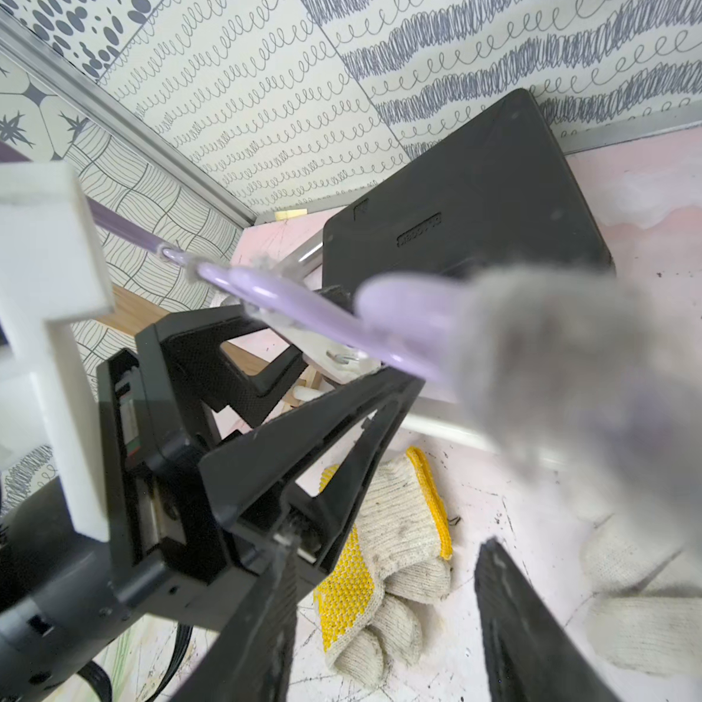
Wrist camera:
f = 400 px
**Question:** what sideways move puts the gripper in line with the glove seen at (394, 558)?
**Answer:** 7 millimeters to the right.

**Question:** How far to go forward till I'm level with the glove seen at (394, 558)?
**Answer:** 125 millimeters.

